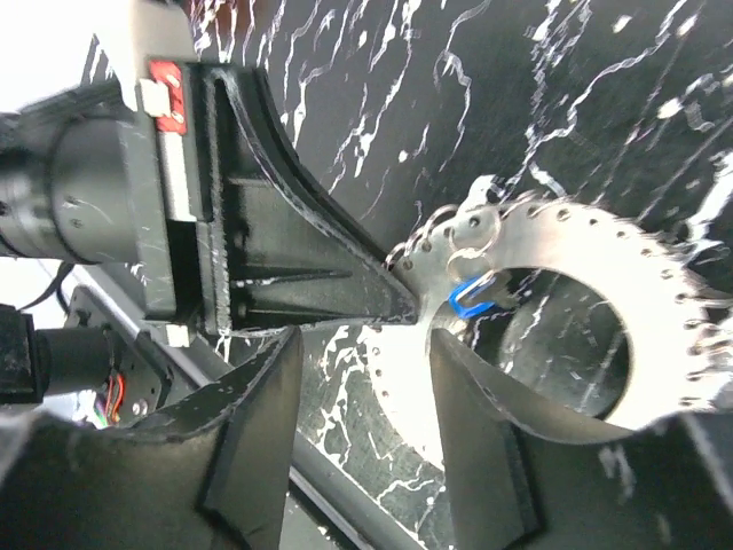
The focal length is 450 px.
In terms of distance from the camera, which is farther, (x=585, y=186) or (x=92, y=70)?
(x=92, y=70)

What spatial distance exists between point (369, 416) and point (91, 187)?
0.196 metres

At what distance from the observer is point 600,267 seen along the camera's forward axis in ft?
0.564

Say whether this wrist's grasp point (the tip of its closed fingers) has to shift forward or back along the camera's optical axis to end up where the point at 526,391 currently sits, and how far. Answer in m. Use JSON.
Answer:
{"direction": "back", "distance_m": 0.058}

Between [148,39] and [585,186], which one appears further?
[585,186]

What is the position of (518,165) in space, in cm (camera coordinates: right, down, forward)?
(7.7, -6.0, 23.3)

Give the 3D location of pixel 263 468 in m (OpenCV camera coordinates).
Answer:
(-0.022, 0.039, 0.093)

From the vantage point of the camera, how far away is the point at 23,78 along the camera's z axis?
0.535m

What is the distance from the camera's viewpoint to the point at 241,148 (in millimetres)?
156

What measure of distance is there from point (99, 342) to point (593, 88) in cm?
44.7

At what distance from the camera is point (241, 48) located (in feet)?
1.197

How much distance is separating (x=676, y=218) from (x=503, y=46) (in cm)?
12.6

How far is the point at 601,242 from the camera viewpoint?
17.0 centimetres

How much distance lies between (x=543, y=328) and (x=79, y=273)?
0.505m

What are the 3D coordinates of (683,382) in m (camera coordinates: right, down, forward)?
(0.124, 0.041, 0.176)

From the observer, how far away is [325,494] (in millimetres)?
298

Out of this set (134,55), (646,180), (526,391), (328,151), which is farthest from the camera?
(328,151)

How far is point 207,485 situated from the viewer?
0.203 ft

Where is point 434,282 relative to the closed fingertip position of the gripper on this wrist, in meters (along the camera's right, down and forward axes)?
(0.029, -0.018, 0.043)

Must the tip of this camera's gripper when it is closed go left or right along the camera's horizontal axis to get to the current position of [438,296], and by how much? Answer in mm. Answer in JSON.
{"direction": "right", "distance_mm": 31}

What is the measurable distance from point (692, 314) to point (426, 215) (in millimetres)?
139

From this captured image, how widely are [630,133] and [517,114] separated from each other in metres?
0.056

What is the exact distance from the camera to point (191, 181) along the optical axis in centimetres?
14.5

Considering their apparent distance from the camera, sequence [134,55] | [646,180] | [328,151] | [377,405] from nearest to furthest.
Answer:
[134,55]
[646,180]
[377,405]
[328,151]

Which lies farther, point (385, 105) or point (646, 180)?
point (385, 105)

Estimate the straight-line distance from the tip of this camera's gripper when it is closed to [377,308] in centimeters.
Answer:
4.3

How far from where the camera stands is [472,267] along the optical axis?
7.35 inches
